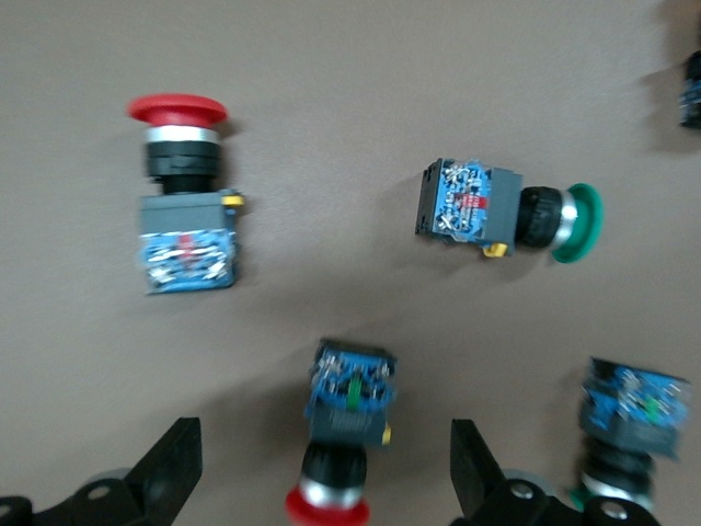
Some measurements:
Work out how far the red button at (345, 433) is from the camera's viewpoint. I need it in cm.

approximately 18.9 centimetres

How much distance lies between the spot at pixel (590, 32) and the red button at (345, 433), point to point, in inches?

approximately 9.5 inches

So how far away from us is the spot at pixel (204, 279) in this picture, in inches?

approximately 7.1 inches

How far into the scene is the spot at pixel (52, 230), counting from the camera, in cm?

approximately 19.2 centimetres

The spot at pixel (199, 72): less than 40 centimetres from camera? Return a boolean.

true

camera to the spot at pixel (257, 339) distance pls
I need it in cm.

approximately 20.9 centimetres

